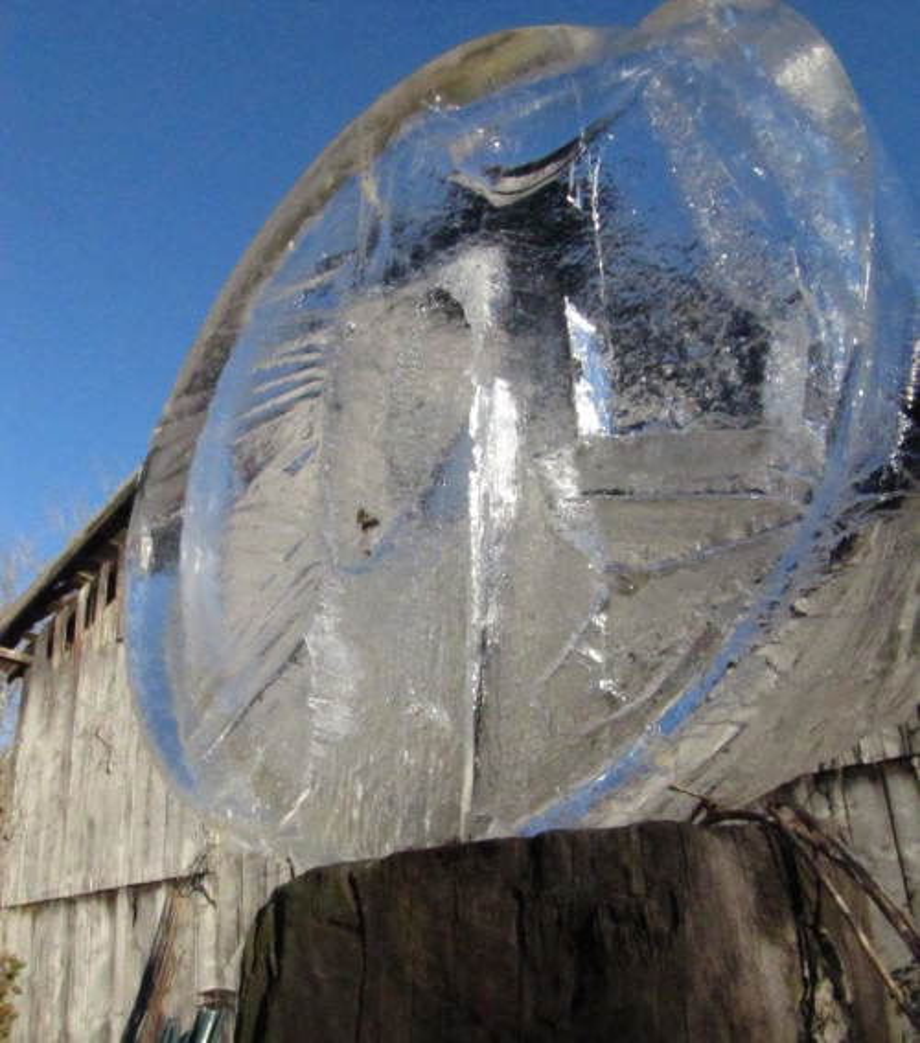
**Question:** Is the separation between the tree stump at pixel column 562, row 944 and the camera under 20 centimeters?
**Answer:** no

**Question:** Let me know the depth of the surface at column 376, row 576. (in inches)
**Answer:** ~23.3 inches

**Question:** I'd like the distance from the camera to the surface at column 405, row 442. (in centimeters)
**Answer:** ~60.3 centimeters

